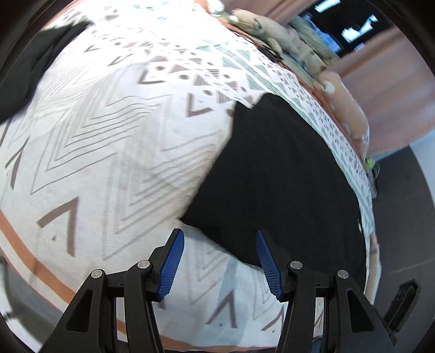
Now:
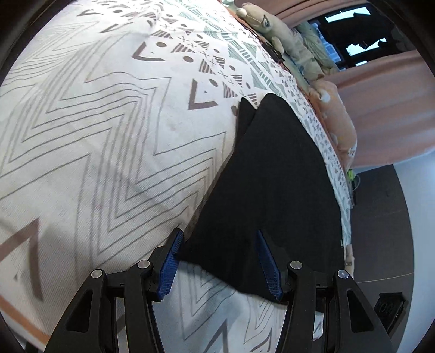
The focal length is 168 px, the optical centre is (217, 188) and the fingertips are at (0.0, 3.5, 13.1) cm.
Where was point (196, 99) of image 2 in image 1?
[193, 108]
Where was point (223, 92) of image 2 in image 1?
[218, 99]
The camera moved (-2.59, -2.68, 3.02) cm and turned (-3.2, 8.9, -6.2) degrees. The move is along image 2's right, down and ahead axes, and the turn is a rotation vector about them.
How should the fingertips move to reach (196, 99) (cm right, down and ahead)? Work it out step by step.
Same point in image 1: (193, 108)
Lens distortion: significant, but it mostly cancels in the depth
Corrected for the turn = (193, 108) rotated by (3.2, -8.9, 6.2) degrees = (174, 90)
Disparity in x = 174 - 196 = -22 px
Pixels from centre = 174 - 217 = -43 px
Depth = (focal length * move right - pixels from centre * move ahead) / disparity = (168 * (-2.59) - (-43) * 3.02) / (-22) = (-435.12 - (-129.86)) / (-22) = -305.26 / (-22) = 13.9 cm
Right of the camera: about -1.9 cm
Down from the camera: about -8.3 cm
From the fingertips = (right, down, depth) - fingertips = (-1.9, -8.3, 13.9) - (0.0, 3.5, 13.1) = (-1.9, -11.8, 0.8) cm
Between the fingers? no
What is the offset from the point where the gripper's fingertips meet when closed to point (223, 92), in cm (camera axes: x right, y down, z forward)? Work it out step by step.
Same point in image 1: (218, 99)
Lens distortion: significant, but it mostly cancels in the depth
Corrected for the turn = (218, 99) rotated by (3.2, -8.9, 6.2) degrees = (202, 85)
Disparity in x = 202 - 223 = -21 px
Pixels from centre = 202 - 217 = -15 px
Depth = (focal length * move right - pixels from centre * move ahead) / disparity = (168 * (-2.59) - (-15) * 3.02) / (-21) = (-435.12 - (-45.3)) / (-21) = -389.82 / (-21) = 18.6 cm
Right of the camera: about 0.7 cm
Down from the camera: about -12.2 cm
From the fingertips = (right, down, depth) - fingertips = (0.7, -12.2, 18.6) - (0.0, 3.5, 13.1) = (0.7, -15.7, 5.5) cm
Between the fingers? no
